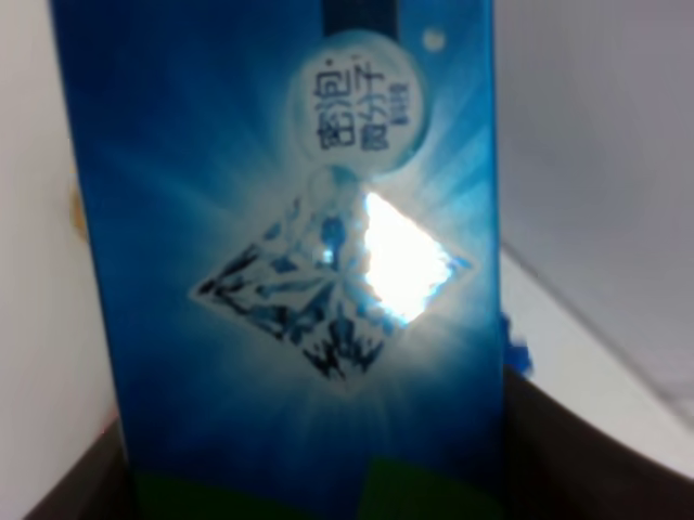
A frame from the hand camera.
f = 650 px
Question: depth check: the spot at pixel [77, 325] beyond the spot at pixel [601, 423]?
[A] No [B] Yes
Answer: [A] No

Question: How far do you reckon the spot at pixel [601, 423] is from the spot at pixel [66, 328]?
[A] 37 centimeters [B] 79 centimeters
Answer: [A] 37 centimeters

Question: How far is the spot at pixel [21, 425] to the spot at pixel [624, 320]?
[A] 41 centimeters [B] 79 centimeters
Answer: [A] 41 centimeters

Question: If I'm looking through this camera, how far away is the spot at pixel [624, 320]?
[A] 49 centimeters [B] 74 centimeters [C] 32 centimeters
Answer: [A] 49 centimeters

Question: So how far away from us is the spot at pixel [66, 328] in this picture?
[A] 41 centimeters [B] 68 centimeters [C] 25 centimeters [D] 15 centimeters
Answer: [A] 41 centimeters

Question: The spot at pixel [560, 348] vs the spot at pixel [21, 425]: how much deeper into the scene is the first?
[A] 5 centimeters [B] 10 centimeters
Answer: [B] 10 centimeters

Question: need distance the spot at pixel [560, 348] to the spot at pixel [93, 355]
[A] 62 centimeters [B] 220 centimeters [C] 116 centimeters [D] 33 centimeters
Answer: [D] 33 centimeters

